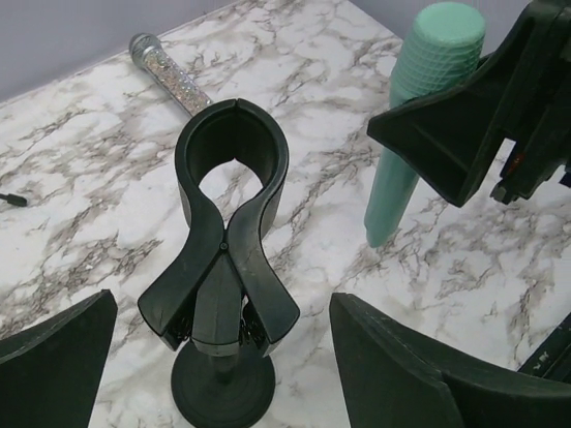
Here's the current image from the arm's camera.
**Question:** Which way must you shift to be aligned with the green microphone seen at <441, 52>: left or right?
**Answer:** Confirmed: right.

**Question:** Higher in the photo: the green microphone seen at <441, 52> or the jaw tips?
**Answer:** The green microphone seen at <441, 52> is higher in the photo.

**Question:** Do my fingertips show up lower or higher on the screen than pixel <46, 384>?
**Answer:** The fingertips are higher in the picture.

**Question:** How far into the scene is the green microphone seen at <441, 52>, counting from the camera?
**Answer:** That's 0.206 m.

